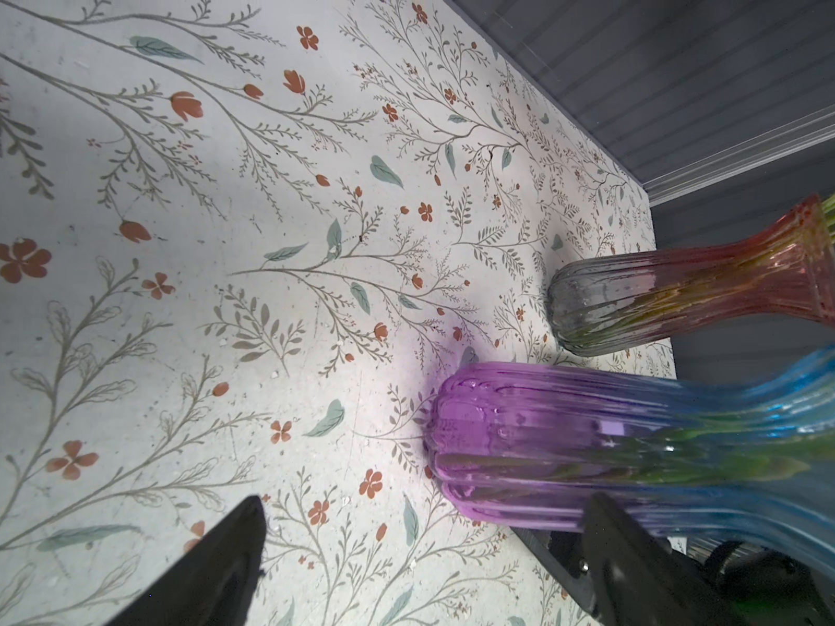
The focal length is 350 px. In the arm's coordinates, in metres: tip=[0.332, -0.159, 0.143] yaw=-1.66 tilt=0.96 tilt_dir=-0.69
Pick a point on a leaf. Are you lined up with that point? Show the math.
Leaf: at (335, 411)
Spot straight below the gripper: (270, 470)
Error right in the picture ≈ 0.036 m
Error up in the picture ≈ 0.028 m
Picture right, in the arm's axes = (cos(yaw), sin(yaw)) = (cos(-1.66), sin(-1.66)) = (-0.089, -0.996)
Picture up, in the arm's axes = (-sin(yaw), cos(yaw)) = (0.996, -0.089)
Move = error right × picture right + error up × picture up = 0.036 × (-0.089, -0.996) + 0.028 × (0.996, -0.089) = (0.025, -0.038) m
New position = tip + move = (0.332, -0.159) + (0.025, -0.038) = (0.357, -0.197) m
Length of the move = √(0.025² + (-0.038)²) = 0.045 m
Lined up (within 0.02 m)? 0.045 ≥ 0.02, so no
